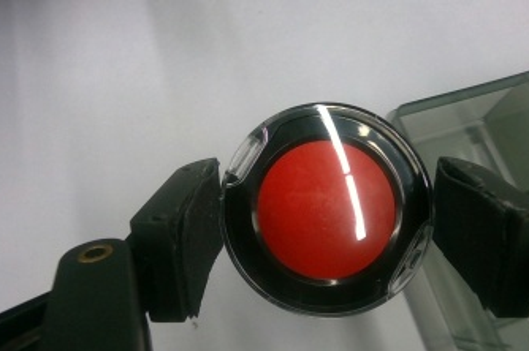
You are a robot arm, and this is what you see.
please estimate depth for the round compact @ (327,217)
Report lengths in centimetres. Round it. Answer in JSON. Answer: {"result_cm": 9}
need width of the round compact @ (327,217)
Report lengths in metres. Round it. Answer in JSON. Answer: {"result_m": 0.05}
